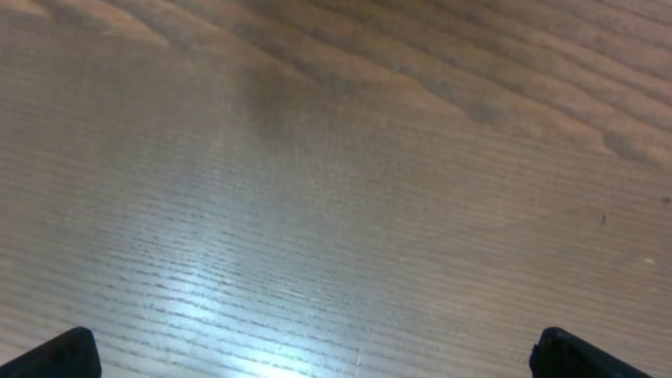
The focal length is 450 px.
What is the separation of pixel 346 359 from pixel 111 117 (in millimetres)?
187

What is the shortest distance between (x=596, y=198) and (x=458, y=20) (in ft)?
0.414

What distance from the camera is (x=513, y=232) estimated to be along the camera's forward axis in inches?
10.21

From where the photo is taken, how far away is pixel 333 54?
0.239 metres

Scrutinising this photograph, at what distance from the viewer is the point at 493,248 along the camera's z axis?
0.259m

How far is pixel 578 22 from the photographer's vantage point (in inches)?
9.79

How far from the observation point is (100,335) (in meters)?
0.245

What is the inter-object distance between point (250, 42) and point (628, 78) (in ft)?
0.677

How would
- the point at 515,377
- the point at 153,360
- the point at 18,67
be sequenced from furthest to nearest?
the point at 515,377
the point at 153,360
the point at 18,67

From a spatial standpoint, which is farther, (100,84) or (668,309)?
(668,309)

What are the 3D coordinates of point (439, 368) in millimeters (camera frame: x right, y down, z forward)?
(60, 105, 265)

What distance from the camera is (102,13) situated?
0.226 metres

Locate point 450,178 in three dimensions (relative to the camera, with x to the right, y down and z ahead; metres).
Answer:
(0.063, -0.006, 0.252)

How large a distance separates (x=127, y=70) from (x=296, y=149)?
0.321 feet

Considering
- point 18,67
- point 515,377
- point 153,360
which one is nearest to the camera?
point 18,67

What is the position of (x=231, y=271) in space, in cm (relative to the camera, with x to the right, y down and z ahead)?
(-5.9, 4.6, 24.8)

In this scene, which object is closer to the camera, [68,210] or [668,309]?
[68,210]

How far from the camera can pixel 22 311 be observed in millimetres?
240

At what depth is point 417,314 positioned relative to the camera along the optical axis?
0.853 ft

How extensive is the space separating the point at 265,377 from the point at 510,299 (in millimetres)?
148

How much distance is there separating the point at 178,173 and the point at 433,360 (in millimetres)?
180

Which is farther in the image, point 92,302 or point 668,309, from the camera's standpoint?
point 668,309

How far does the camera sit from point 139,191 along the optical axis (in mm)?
238
